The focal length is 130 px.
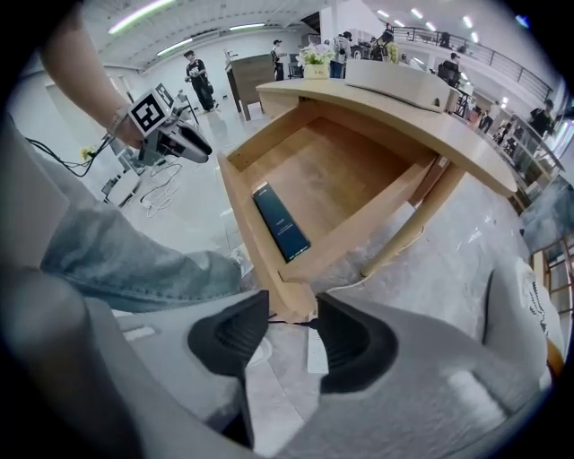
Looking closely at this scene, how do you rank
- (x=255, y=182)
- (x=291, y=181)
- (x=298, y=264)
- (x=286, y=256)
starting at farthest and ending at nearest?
(x=255, y=182)
(x=291, y=181)
(x=286, y=256)
(x=298, y=264)

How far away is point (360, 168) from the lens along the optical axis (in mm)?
232

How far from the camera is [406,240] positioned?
0.26 m

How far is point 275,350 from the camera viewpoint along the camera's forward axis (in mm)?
356

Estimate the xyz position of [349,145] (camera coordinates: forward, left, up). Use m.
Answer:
(0.262, -0.129, 0.177)

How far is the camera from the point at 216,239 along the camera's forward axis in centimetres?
59.4

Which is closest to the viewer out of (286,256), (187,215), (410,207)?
(286,256)

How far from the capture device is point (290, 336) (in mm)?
376

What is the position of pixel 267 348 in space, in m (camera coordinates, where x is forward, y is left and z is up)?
(0.357, 0.076, -0.404)

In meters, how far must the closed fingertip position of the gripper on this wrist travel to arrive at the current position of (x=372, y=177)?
0.23

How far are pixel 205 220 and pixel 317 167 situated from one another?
65.0 cm

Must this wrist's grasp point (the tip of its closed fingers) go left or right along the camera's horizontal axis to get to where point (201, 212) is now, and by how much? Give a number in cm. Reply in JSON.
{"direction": "left", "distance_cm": 50.7}

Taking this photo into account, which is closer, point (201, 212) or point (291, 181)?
point (291, 181)

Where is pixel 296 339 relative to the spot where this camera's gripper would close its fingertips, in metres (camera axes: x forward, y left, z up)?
(0.262, -0.026, -0.317)

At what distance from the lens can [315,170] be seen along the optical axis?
0.891 feet

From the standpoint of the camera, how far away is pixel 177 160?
1.18m

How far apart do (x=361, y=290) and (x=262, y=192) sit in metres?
0.45

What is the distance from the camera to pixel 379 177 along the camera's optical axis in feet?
0.69

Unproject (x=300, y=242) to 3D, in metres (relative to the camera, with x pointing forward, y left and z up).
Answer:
(0.200, -0.015, -0.024)

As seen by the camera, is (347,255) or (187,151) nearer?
(187,151)

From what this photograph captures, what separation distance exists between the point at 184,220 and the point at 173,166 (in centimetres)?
95.3

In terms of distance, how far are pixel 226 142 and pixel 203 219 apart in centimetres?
97.3

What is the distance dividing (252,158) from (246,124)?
155.7 cm

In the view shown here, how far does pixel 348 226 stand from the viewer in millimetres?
143

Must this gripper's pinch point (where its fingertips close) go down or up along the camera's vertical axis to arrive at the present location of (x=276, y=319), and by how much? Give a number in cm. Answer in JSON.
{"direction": "down", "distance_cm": 26.4}

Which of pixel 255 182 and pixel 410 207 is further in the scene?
pixel 410 207

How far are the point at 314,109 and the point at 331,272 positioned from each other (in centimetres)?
53.5
